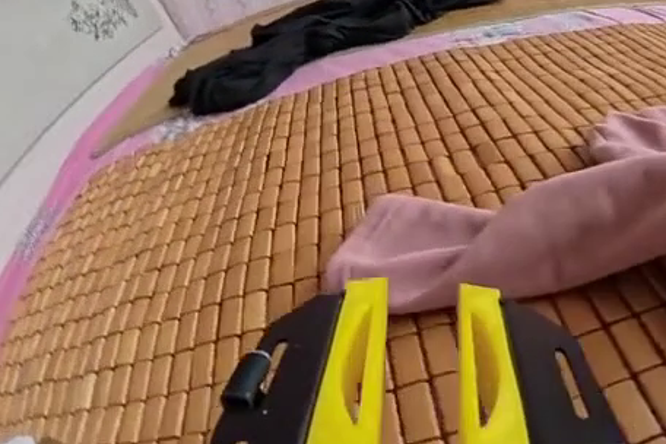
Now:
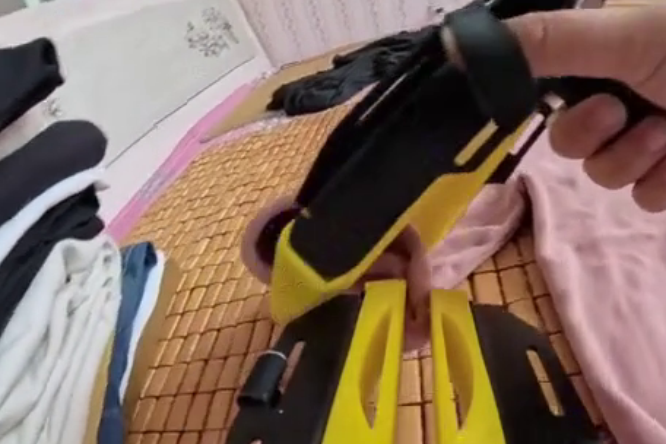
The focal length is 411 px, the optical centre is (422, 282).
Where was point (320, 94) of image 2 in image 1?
[236, 85]
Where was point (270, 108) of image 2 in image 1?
[173, 105]
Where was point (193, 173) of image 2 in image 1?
[78, 215]
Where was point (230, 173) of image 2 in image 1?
[120, 222]
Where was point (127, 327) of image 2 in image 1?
out of view
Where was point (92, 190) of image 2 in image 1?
out of view
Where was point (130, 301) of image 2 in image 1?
out of view
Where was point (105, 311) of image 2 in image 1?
out of view
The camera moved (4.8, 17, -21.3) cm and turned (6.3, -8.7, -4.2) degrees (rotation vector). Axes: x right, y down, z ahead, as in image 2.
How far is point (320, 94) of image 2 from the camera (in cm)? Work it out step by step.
In image 1: (236, 85)
Lens distortion: too large to triangulate
Estimated depth: about 95.4 cm
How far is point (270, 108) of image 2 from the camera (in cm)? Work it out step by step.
In image 1: (173, 105)
Lens distortion: too large to triangulate
Estimated depth: about 109.6 cm
